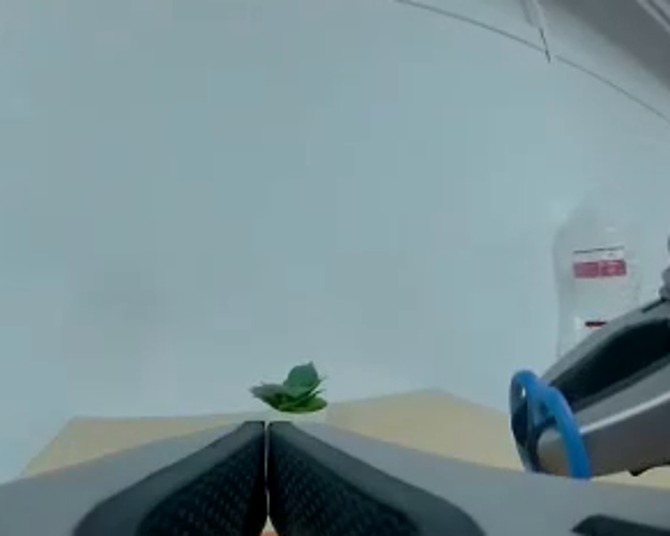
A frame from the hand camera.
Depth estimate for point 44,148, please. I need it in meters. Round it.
0.64 m
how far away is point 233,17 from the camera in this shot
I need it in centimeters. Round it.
86 cm
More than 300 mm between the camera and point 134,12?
yes
